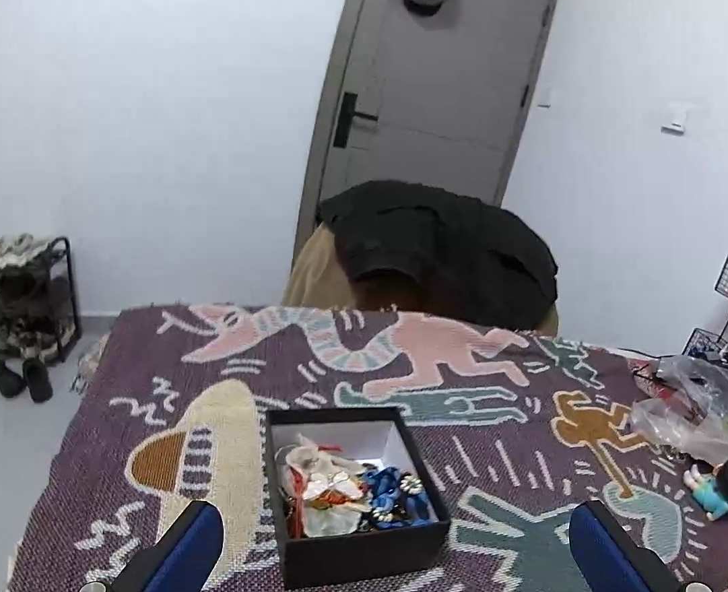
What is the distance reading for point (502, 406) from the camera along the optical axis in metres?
0.447

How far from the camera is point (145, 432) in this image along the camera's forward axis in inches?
12.31

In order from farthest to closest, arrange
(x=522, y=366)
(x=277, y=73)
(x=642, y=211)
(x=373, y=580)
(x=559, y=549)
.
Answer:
(x=277, y=73) > (x=642, y=211) > (x=522, y=366) > (x=559, y=549) > (x=373, y=580)

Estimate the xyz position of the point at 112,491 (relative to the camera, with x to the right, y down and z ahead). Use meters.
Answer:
(-0.196, 0.136, 0.248)

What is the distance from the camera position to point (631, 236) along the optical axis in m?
1.099

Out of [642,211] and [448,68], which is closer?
[642,211]

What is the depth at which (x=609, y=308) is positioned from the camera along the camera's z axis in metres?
1.167

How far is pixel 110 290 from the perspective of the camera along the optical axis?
5.380 feet

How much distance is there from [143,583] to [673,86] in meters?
1.499

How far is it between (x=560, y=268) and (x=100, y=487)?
152.2cm

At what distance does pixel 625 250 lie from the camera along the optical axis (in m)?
1.117

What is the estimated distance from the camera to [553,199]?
4.893 ft

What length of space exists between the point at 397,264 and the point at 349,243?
0.088 m

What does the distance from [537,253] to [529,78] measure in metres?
1.311

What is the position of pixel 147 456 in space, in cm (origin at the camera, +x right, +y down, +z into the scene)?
(-18.2, 12.2, 28.9)

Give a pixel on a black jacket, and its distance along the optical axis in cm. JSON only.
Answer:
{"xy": [443, 252], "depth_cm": 76.3}

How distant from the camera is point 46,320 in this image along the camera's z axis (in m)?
1.395

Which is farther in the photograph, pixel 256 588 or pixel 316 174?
pixel 316 174

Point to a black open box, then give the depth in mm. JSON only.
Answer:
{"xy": [363, 539], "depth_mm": 204}

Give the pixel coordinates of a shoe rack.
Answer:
[16, 299]
